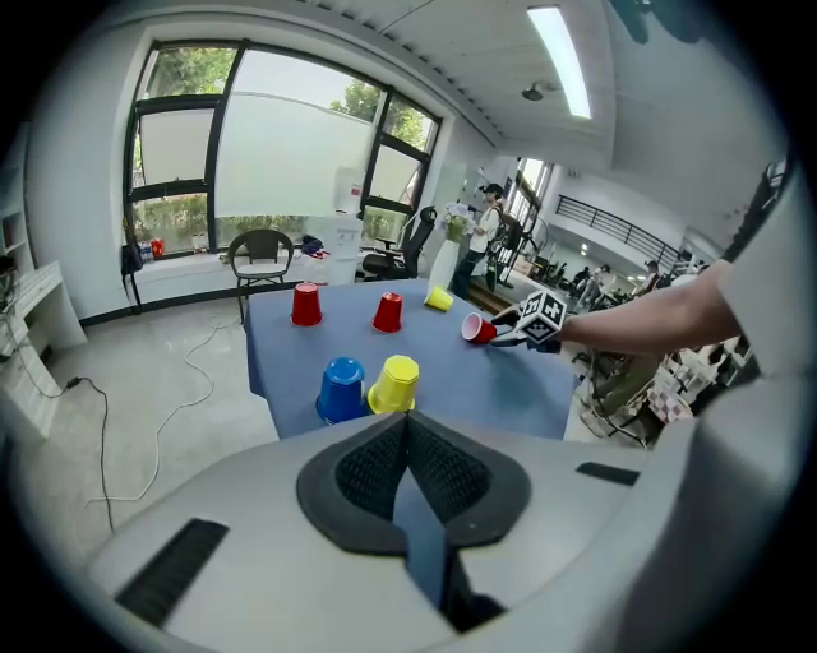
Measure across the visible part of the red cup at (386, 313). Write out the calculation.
True size ≈ 9.3 cm
Edge pixels: (385, 332), (388, 292)
Apparent size = √((388 − 385)² + (332 − 292)²) = 40 px
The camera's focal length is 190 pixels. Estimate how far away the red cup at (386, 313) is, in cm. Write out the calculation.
Distance from the camera = focal length × true size / apparent size = 190 × 9.3 / 40 = 44.2 cm
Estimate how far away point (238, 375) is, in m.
0.956
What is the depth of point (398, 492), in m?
0.179
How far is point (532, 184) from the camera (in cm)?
435.6
